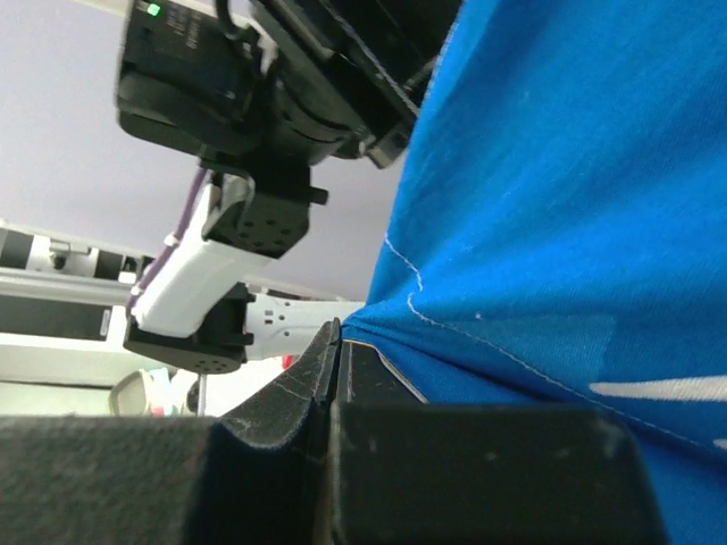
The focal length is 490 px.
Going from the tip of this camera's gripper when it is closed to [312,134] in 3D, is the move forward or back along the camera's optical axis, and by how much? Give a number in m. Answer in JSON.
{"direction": "forward", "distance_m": 0.096}

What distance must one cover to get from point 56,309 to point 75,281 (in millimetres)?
119

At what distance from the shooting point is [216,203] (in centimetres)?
33.4

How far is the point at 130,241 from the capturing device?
0.887 metres

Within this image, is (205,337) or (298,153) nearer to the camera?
(298,153)

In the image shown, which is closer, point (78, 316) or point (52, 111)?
point (52, 111)

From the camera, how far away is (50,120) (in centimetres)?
73.1

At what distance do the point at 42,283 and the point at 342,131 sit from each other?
0.746 meters

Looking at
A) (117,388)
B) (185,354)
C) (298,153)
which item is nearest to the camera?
(298,153)

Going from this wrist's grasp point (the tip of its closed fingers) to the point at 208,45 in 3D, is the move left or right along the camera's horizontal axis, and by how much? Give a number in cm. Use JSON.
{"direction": "left", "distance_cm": 6.8}

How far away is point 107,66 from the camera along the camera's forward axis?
27.62 inches

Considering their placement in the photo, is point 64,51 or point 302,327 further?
point 64,51

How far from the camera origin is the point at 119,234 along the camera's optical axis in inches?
34.43

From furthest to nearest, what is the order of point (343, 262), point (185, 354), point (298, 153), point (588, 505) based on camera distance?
point (343, 262)
point (185, 354)
point (298, 153)
point (588, 505)

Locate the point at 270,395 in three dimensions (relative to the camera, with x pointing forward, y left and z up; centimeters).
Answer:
(8.8, 1.7, -2.2)

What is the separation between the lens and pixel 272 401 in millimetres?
85

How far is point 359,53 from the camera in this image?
18.0 cm

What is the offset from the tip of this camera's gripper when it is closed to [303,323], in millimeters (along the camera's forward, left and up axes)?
(373, 58, -35)

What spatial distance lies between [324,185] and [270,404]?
0.719 m

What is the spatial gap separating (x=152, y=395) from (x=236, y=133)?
10.089ft

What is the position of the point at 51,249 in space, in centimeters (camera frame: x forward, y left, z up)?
(92.0, 58.5, 4.4)

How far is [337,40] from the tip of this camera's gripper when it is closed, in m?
0.105

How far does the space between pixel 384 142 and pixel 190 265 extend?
23.6 centimetres

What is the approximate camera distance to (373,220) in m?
0.842

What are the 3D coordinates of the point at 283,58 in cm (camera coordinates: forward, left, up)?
(21.7, 3.6, 9.5)

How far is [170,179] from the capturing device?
817 mm
